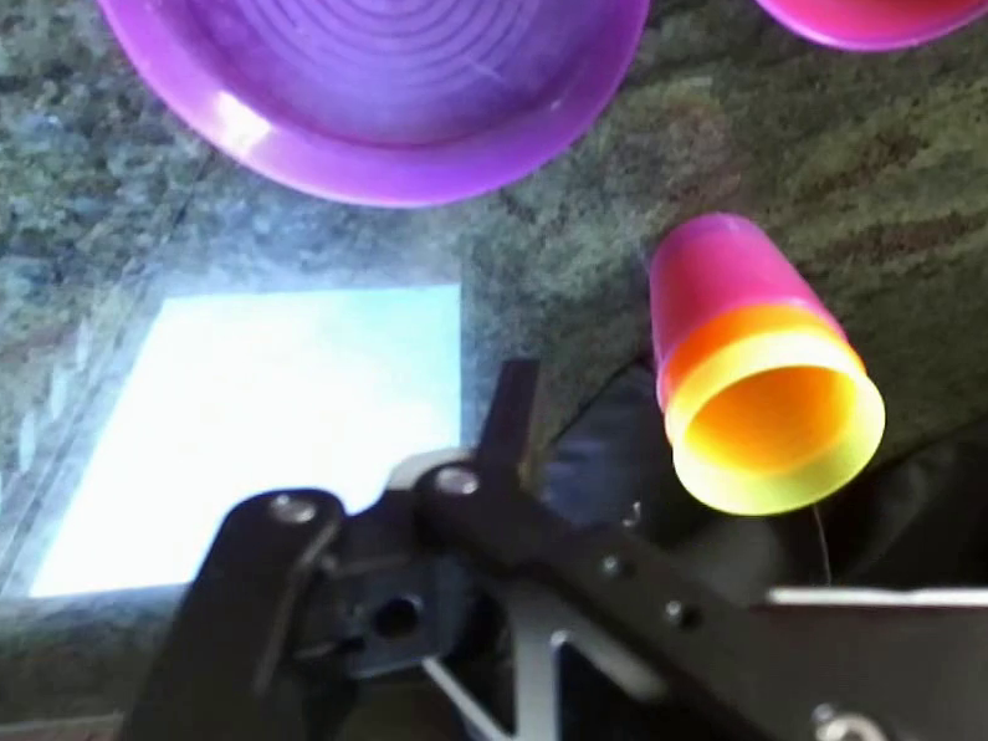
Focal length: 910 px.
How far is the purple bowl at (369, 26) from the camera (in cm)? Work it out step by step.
Real size ≈ 18.1 cm
Opposite edges: (111, 26), (643, 26)
Size in pixels = 643 − 111 = 532 px
Distance from the camera = focal length × real size ÷ size in pixels = 910 × 18.1 ÷ 532 = 31.0 cm
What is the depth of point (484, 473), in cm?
11.7
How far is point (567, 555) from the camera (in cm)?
9.2
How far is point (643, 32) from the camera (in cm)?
35.5
